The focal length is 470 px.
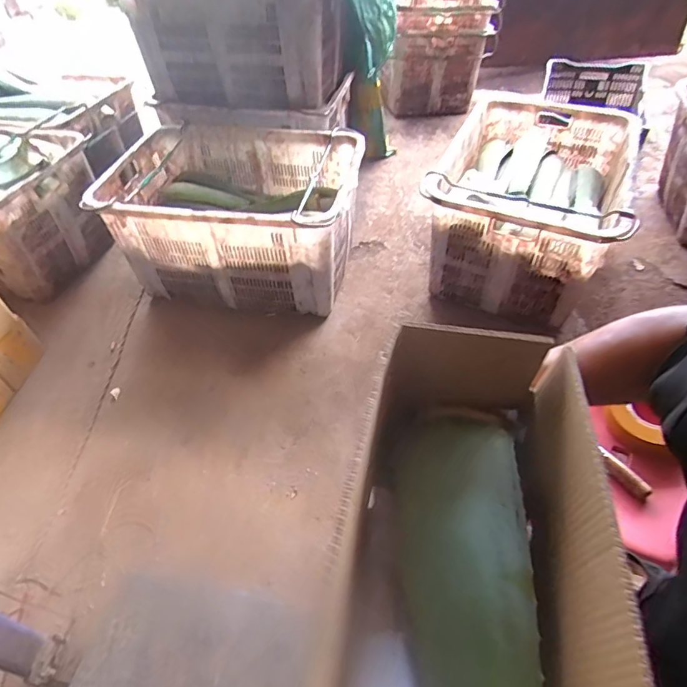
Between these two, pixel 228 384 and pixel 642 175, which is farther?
pixel 642 175

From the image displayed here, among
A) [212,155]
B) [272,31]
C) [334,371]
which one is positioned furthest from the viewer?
[212,155]

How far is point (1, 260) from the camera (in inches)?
53.81

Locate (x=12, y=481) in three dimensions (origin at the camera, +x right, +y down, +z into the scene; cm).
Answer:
(-76.6, 32.1, 108.6)

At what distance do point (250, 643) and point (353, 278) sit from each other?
1.06 m

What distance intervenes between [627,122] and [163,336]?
1625mm

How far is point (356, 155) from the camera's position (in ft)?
4.28

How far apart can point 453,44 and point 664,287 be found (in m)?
1.62

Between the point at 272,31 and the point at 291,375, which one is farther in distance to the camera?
the point at 272,31

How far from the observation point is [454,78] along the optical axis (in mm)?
2457

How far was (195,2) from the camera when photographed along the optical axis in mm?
1416

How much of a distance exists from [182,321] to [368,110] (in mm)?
1151

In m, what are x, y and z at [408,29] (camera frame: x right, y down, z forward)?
(0.305, -1.483, 2.214)

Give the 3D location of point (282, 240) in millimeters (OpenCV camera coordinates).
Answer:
(-153, -259, 1175)

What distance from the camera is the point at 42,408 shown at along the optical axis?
121.8 centimetres

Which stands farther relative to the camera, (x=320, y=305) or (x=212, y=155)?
(x=212, y=155)

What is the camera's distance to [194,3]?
1.42 m

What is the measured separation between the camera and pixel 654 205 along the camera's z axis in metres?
1.85

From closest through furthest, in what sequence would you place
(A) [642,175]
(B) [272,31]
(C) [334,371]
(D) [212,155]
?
(C) [334,371], (B) [272,31], (D) [212,155], (A) [642,175]

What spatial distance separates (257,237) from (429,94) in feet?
6.12

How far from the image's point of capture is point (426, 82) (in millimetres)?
2480

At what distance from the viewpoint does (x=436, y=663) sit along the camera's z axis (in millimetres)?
331

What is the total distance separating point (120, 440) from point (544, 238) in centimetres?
114.6
